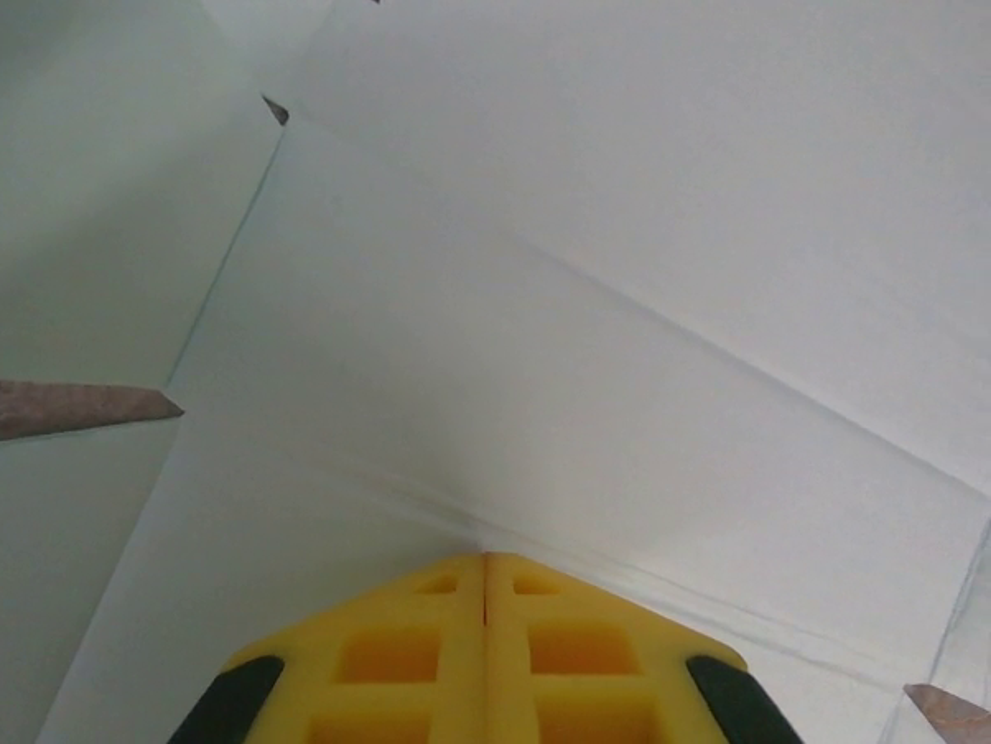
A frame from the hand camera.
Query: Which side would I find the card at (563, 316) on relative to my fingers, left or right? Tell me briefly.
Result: Right.
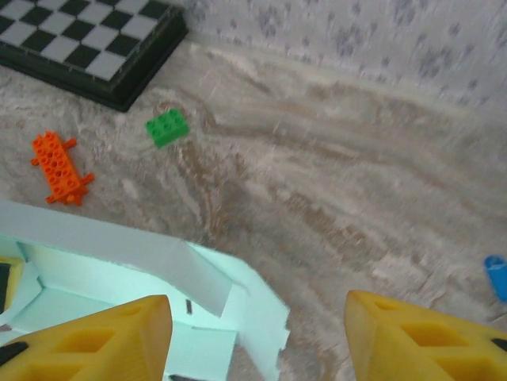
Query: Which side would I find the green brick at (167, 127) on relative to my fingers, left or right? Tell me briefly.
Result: Left.
